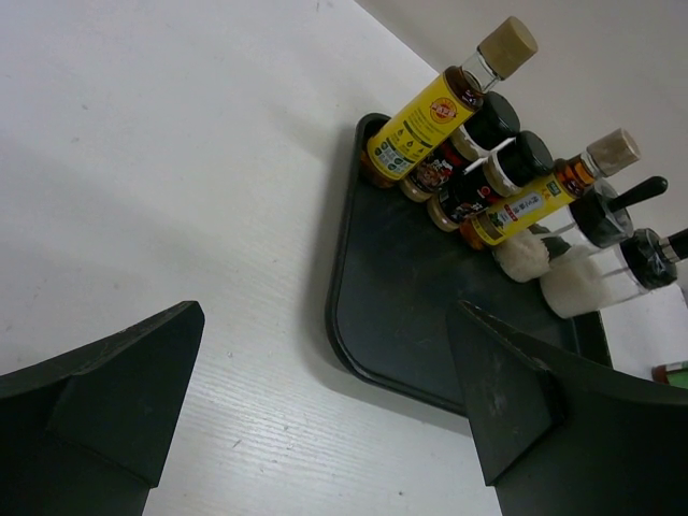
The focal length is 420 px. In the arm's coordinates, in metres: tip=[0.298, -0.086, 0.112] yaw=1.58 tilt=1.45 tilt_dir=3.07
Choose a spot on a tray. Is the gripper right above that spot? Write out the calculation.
Tray: pixel (398, 290)
Where the gripper would land: (215, 376)
Offset right in the picture ≈ 0.132 m
Offset up in the picture ≈ 0.089 m
Picture right, in the arm's axes = (cos(yaw), sin(yaw)) = (cos(1.58), sin(1.58)) = (-0.009, 1.000)
Picture up, in the arm's axes = (-sin(yaw), cos(yaw)) = (-1.000, -0.009)
Move = offset right · picture right + offset up · picture up = 0.132 · (-0.009, 1.000) + 0.089 · (-1.000, -0.009) = (-0.090, 0.131) m
New position = tip + move = (0.298, -0.086) + (-0.090, 0.131) = (0.208, 0.045) m
Length of the move = √((-0.090)² + 0.131²) = 0.159 m
Lined up (within 0.02 m)? 0.159 ≥ 0.02, so no
